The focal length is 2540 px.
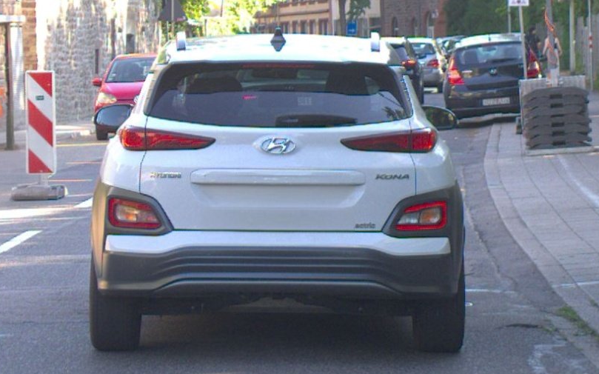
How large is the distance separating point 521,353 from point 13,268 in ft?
19.2

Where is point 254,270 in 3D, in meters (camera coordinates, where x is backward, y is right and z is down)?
(-11.41, -0.20, 0.37)

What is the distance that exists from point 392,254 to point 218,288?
2.65 ft

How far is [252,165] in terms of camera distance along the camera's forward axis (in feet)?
37.7

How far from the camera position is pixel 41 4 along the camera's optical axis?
48.7 metres

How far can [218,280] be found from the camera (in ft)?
37.5

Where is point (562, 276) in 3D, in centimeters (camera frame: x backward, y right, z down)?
(-1600, 164, 55)

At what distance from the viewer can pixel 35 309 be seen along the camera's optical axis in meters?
14.5

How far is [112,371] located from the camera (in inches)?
461

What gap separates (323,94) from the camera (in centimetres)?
1165

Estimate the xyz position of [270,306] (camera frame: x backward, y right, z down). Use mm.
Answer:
(-11521, -130, 537)

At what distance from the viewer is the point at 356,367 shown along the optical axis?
1183cm

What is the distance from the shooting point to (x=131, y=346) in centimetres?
1183

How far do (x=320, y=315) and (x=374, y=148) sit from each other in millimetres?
1148

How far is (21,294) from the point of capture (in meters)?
15.1
